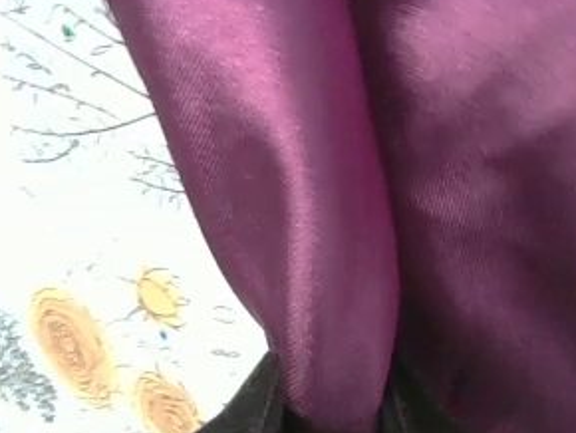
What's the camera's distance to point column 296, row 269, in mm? 114 mm
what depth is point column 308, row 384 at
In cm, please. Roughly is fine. 11 cm
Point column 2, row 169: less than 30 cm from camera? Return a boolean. True
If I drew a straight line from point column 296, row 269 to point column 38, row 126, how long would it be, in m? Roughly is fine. 0.11 m
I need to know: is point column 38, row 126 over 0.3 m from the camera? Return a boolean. False
